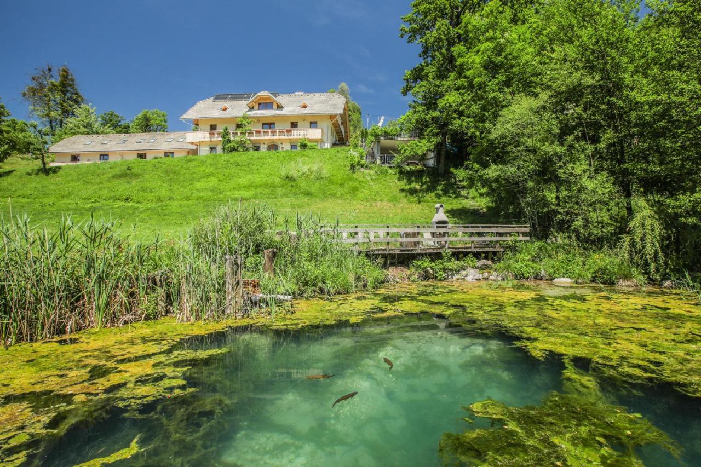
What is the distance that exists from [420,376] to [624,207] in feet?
39.8

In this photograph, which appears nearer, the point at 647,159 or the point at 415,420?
the point at 415,420

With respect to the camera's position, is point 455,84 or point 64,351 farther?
point 455,84

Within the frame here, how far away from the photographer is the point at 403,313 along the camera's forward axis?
7613 mm

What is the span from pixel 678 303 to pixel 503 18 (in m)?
19.1

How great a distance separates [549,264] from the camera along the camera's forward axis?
1238 centimetres

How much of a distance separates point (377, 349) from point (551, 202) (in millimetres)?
11288

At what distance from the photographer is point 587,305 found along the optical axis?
8.11 m

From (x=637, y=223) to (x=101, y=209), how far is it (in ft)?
79.7

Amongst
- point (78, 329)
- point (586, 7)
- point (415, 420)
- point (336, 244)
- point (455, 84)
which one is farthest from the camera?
point (455, 84)

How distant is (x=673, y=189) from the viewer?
37.2 feet

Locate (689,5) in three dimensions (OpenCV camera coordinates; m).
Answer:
(10.74, -7.21, 10.89)

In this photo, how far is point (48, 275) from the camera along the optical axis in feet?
18.8

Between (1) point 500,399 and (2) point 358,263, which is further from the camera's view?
(2) point 358,263

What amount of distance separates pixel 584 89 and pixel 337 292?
40.2 ft

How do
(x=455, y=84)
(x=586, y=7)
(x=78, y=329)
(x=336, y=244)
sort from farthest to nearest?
(x=455, y=84), (x=586, y=7), (x=336, y=244), (x=78, y=329)

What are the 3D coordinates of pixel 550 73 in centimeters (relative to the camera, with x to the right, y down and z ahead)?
(831, -666, 1428)

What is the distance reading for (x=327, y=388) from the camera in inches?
173

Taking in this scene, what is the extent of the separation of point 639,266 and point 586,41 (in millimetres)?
8513

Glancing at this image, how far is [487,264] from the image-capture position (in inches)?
505

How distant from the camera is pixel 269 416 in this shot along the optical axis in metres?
3.80

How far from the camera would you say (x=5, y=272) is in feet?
17.7

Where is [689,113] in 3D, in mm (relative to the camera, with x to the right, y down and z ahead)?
(9592, -3412, 9742)
